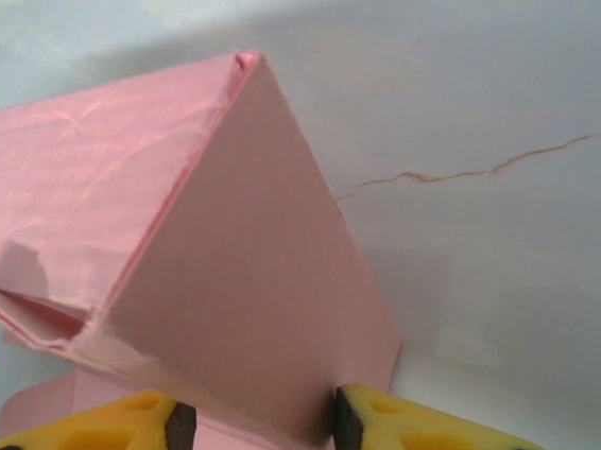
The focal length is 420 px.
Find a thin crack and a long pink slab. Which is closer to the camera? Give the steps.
Thin crack: pixel (411, 175), depth ≈ 13.3 cm
Long pink slab: pixel (147, 225), depth ≈ 4.7 cm
Comparison: 4.7 < 13.3
Closer: long pink slab
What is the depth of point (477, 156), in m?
0.124
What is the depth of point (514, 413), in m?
0.109
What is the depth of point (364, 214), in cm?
14.0
